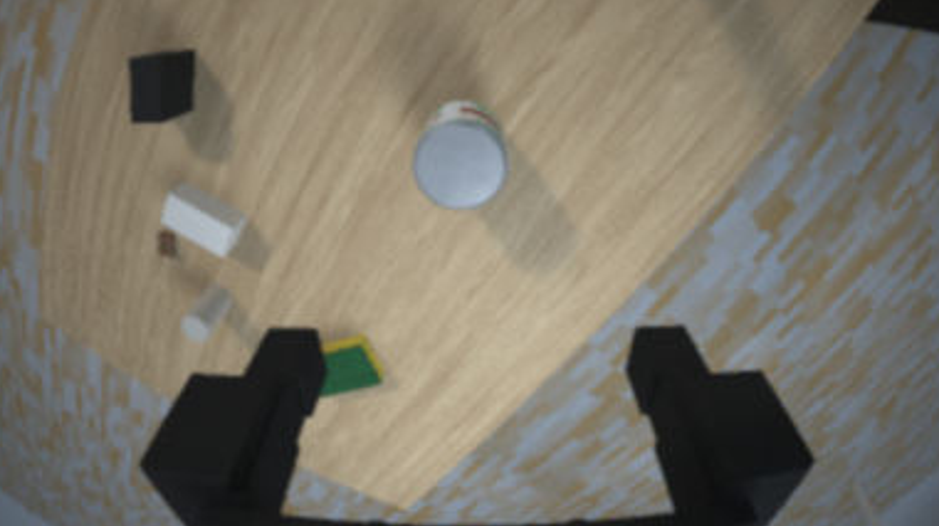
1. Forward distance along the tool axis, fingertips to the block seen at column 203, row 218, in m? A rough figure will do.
Estimated 0.31 m.
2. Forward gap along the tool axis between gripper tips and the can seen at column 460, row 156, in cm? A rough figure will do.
Roughly 24 cm ahead of the tips.
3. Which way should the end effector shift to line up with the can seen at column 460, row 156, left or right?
Hmm, left.
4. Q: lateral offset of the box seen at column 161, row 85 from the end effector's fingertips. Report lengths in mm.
It comes to 290 mm left.
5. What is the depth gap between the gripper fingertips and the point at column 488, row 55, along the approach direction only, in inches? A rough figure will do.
14 in forward.
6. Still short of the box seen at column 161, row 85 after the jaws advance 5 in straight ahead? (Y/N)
Y
